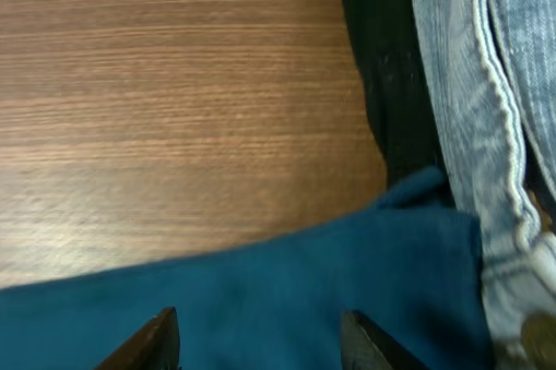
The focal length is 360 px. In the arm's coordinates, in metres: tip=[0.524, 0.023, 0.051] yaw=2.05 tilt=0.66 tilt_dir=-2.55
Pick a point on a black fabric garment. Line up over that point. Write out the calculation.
Black fabric garment: pixel (381, 23)
Spot straight below the gripper: (278, 308)
Error right in the image ≈ 0.044 m
Error up in the image ≈ 0.116 m
Image right, in the arm's axes = (cos(yaw), sin(yaw)) = (cos(2.05), sin(2.05)) = (-0.461, 0.887)
Image up, in the arm's axes = (-sin(yaw), cos(yaw)) = (-0.887, -0.461)
Move = error right × image right + error up × image up = 0.044 × (-0.461, 0.887) + 0.116 × (-0.887, -0.461) = (-0.123, -0.014) m
New position = tip + move = (0.524, 0.023) + (-0.123, -0.014) = (0.401, 0.009) m
Length of the move = √((-0.123)² + (-0.014)²) = 0.124 m
Lined up before moving (within 0.02 m)? 0.124 ≥ 0.02, so no
